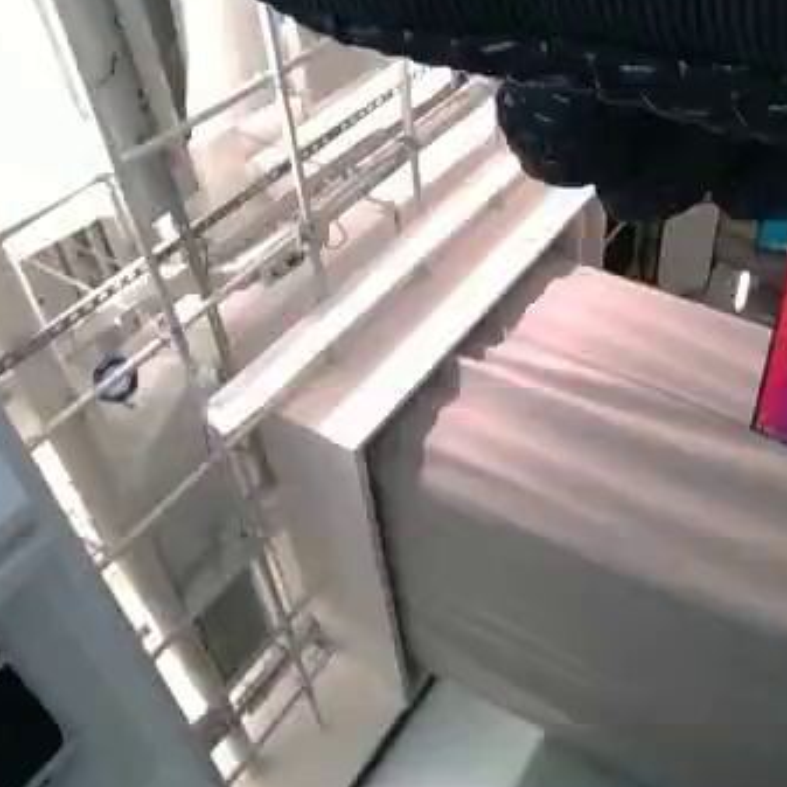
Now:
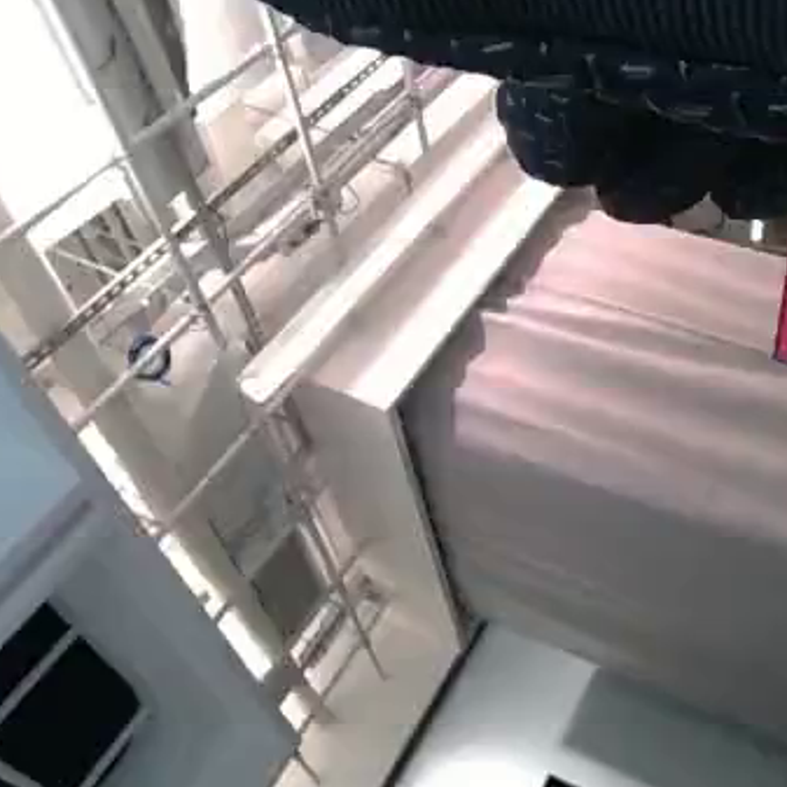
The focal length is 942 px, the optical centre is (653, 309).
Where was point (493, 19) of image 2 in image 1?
on the gripper
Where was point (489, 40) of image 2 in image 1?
on the gripper
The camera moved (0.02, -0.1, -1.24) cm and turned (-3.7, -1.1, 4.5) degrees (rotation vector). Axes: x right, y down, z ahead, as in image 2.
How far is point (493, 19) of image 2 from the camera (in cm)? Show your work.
Match in image 1: it moves with the camera, so can't triangulate
Depth ≈ 7.8 cm
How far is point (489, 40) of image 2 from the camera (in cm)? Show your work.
Match in image 1: it moves with the camera, so can't triangulate
Depth ≈ 8.1 cm
